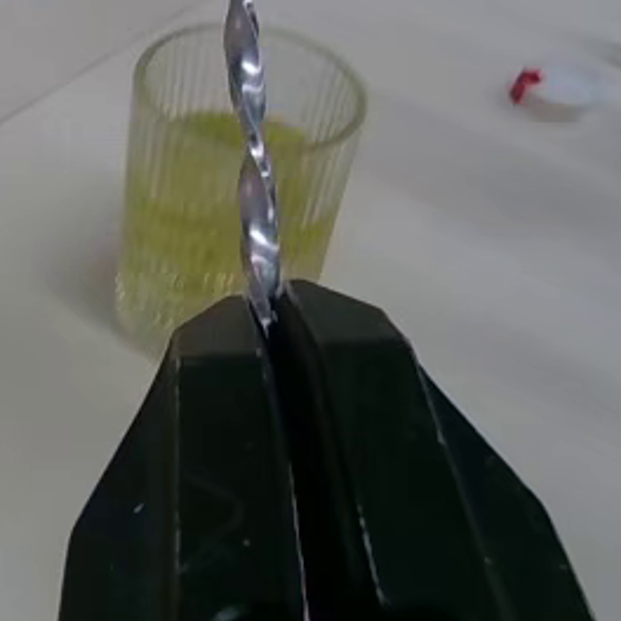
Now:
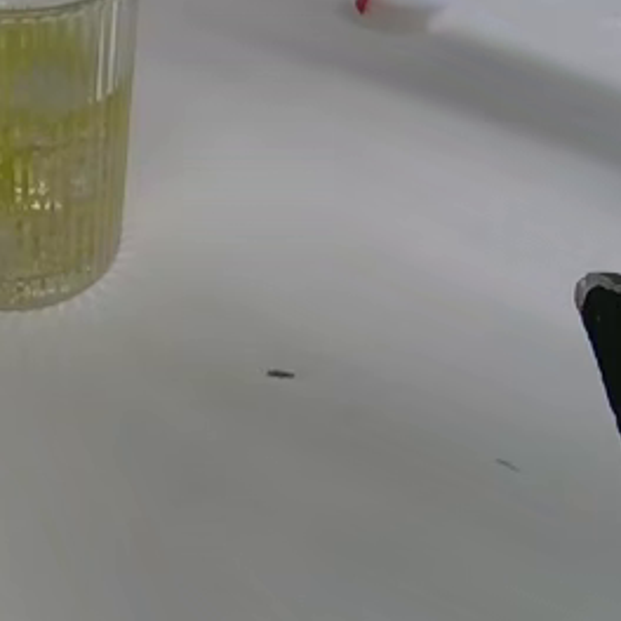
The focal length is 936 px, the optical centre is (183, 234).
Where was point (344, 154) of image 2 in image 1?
[505, 249]
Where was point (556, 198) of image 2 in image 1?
out of view
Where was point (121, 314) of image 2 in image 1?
hidden
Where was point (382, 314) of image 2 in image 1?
[546, 412]
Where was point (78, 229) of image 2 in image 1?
hidden
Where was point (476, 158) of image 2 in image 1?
out of view
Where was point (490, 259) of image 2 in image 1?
out of view
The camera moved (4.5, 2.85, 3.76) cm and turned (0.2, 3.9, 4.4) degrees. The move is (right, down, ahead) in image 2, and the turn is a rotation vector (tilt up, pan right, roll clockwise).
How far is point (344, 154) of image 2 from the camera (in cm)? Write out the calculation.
Match in image 1: (505, 249)
Lens distortion: small
Corrected for the turn = (505, 249) rotated by (-0.2, -3.9, -4.4) degrees = (436, 230)
Parallax in x = 436 - 344 = 92 px
Pixels from centre = 436 - 183 = 253 px
Depth = (focal length * move right - pixels from centre * move ahead) / parallax = (936 * 4.5 - 253 * 3.76) / 92 = (4212 - 951.28) / 92 = 3260.72 / 92 = 35.4 cm
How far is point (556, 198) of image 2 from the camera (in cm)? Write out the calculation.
Match in image 1: out of view, so can't triangulate
Depth ~ 33.7 cm
